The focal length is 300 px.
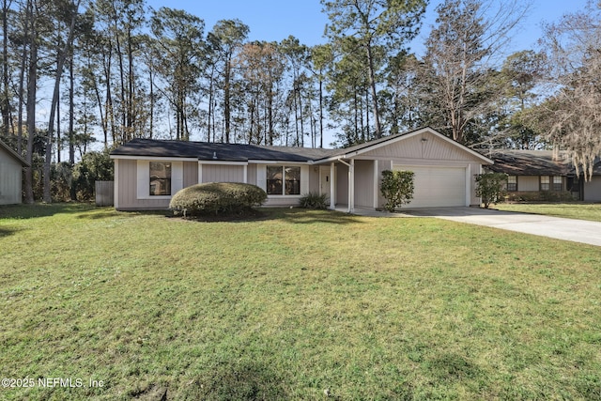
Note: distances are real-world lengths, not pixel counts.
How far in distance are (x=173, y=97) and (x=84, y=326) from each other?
25685 mm

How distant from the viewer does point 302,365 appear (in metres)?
2.29

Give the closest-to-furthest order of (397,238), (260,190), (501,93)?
(397,238)
(260,190)
(501,93)

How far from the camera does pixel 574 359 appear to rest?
236cm

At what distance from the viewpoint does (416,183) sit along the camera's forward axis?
13.1 m

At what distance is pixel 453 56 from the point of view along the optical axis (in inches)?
731

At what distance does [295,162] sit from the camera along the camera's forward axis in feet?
45.6

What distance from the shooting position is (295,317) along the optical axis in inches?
120

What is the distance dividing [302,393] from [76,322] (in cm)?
237

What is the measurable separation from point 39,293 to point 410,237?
21.4ft

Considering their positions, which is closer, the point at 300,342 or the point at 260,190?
the point at 300,342

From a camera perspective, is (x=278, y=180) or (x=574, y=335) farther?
(x=278, y=180)

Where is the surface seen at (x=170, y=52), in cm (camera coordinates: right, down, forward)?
(-1053, -1201, 2423)

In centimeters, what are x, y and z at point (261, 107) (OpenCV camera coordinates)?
(-355, -848, 2730)

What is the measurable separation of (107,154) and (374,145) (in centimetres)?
1617

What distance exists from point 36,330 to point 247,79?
87.3ft

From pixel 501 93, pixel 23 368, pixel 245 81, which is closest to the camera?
pixel 23 368

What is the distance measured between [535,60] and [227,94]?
2223 centimetres

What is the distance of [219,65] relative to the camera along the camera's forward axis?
86.8ft

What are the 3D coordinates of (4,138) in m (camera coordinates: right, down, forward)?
(-19.22, -4.02, 19.42)

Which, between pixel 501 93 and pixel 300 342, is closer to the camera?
pixel 300 342

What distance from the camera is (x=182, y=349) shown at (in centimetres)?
249

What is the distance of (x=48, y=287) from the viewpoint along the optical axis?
147 inches
